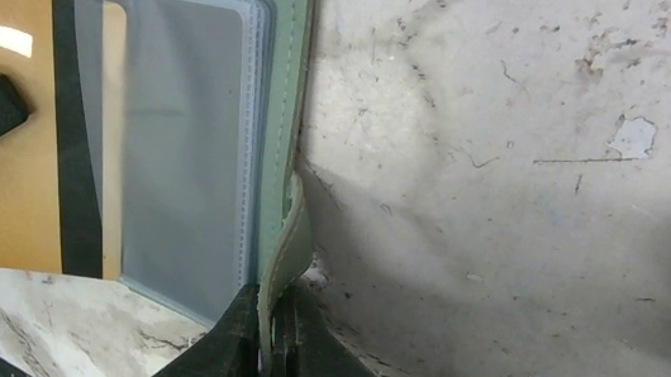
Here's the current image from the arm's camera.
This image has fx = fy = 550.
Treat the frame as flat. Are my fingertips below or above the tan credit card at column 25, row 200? below
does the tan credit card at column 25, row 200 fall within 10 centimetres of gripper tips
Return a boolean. true
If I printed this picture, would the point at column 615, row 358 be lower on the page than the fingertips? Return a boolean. true
